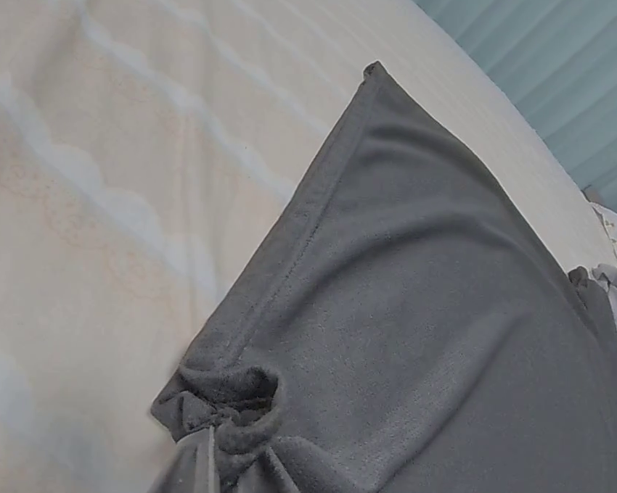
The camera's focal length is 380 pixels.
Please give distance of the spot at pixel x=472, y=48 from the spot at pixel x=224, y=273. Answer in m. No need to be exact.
Around 1.70 metres, point to point.
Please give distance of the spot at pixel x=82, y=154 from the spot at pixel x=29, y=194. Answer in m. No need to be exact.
Around 0.03 metres, point to point.
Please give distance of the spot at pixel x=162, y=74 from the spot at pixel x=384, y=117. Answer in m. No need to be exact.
Around 0.18 metres, point to point.
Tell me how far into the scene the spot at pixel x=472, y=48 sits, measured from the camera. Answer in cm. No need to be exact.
144 centimetres, roughly.
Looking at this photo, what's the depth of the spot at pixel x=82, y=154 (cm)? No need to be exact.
13 centimetres or so.
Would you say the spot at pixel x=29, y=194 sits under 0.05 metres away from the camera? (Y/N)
N
